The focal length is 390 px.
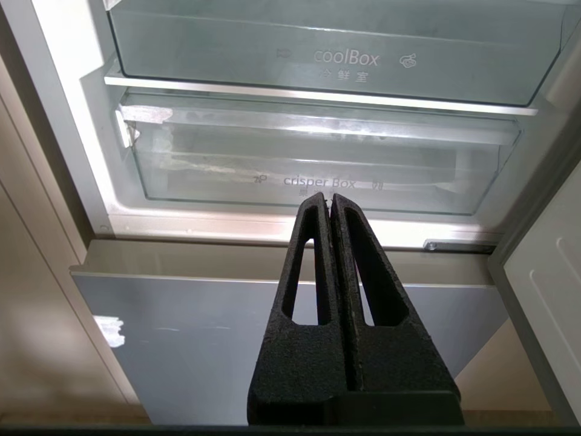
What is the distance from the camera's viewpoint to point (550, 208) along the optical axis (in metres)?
0.40

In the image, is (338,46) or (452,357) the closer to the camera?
(338,46)

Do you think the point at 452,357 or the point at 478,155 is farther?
the point at 452,357

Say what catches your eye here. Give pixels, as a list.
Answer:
- fridge drawer (318, 163)

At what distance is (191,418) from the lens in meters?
0.83

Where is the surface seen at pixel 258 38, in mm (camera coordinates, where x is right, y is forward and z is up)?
(-31, 373, 172)

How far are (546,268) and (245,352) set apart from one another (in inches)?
16.93

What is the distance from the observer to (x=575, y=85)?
0.39 meters

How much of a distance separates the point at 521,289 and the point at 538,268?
0.111ft

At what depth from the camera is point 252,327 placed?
1.823ft

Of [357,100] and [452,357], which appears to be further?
[452,357]

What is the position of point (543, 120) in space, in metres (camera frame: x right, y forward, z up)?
(0.279, 0.421, 0.107)

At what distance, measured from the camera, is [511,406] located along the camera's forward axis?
1022 mm

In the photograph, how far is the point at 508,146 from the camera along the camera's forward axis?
44.7 cm

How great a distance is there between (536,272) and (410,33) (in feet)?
0.92

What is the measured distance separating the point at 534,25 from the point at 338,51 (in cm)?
18.4

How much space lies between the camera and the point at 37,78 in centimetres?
36.8

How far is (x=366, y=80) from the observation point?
39.8 centimetres
